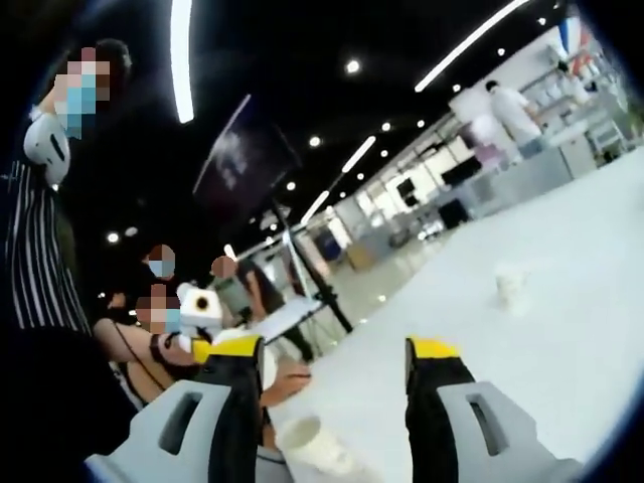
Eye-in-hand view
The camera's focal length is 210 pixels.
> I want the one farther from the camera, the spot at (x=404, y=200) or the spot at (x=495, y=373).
spot at (x=404, y=200)
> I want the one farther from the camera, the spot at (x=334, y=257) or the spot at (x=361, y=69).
spot at (x=334, y=257)
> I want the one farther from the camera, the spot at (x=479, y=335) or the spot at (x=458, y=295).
spot at (x=458, y=295)
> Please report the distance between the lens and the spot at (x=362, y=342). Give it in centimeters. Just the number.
55.8
